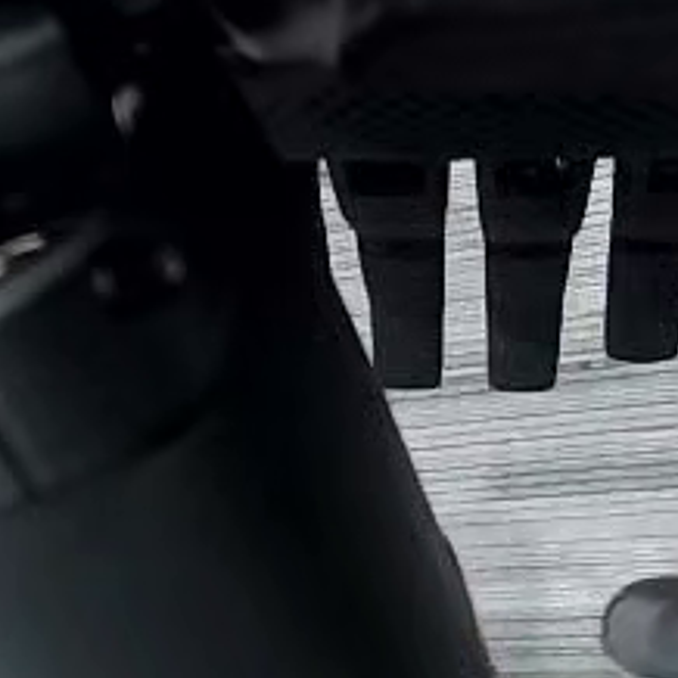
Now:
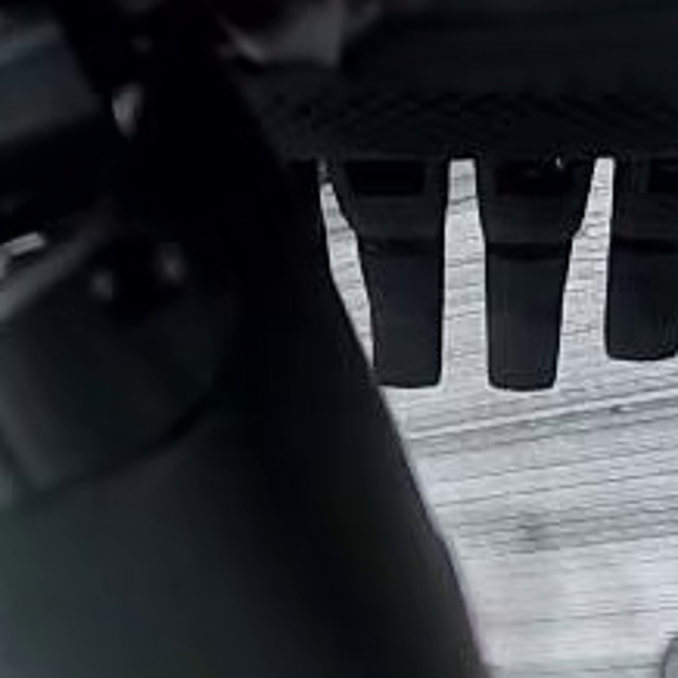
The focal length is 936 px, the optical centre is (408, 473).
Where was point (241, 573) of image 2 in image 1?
on the gripper
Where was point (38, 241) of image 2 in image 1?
on the gripper
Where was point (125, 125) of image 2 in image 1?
on the gripper
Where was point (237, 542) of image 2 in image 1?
on the gripper
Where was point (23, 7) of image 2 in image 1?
on the gripper
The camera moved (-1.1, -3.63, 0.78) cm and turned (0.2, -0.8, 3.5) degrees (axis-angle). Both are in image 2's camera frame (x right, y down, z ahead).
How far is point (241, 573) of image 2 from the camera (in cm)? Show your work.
Same point in image 1: it moves with the camera, so can't triangulate
Estimated depth: about 6.3 cm
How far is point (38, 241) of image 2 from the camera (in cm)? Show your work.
Same point in image 1: it moves with the camera, so can't triangulate
Estimated depth: about 4.9 cm
